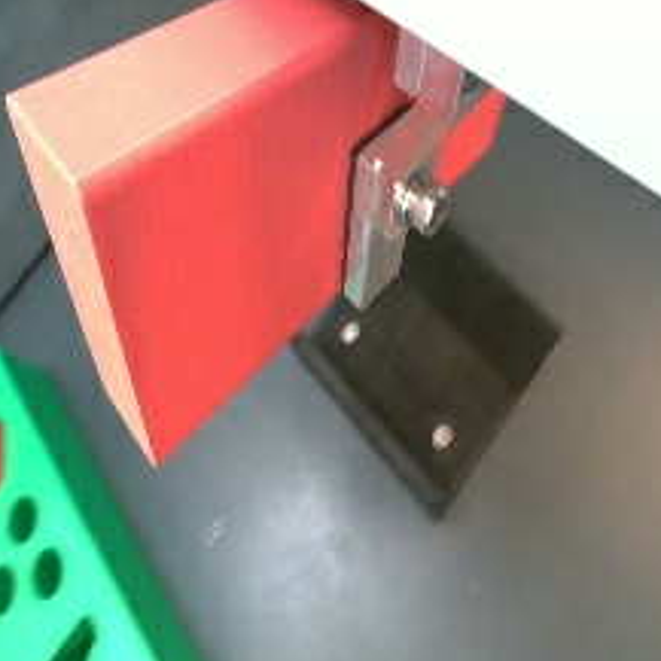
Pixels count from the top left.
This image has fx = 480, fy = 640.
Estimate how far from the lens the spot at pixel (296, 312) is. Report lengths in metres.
0.135

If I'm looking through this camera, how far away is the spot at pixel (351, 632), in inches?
11.1

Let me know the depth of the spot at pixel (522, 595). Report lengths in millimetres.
274

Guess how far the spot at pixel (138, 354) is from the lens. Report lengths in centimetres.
9.5

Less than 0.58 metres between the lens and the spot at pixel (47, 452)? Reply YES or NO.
YES

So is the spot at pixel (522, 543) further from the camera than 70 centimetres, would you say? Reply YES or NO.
NO

